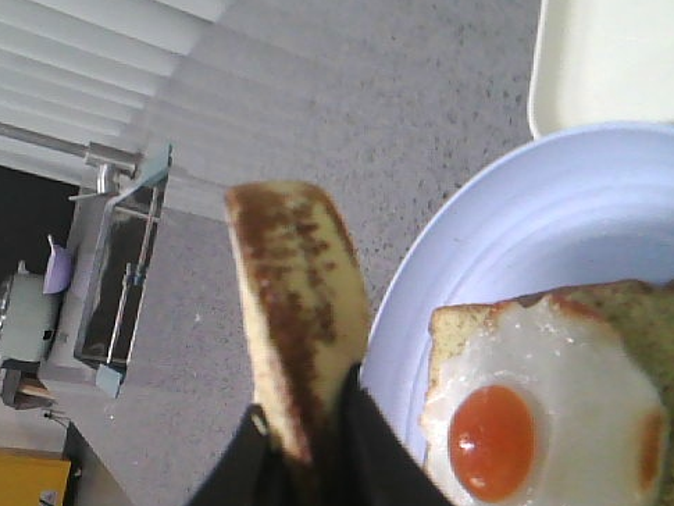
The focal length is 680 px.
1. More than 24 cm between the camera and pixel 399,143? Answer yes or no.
Yes.
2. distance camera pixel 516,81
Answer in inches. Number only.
13
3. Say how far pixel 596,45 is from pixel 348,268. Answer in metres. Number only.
0.22
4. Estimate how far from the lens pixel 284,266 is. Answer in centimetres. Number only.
10
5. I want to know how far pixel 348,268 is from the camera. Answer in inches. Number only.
4
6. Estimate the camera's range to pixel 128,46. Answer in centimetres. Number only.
109
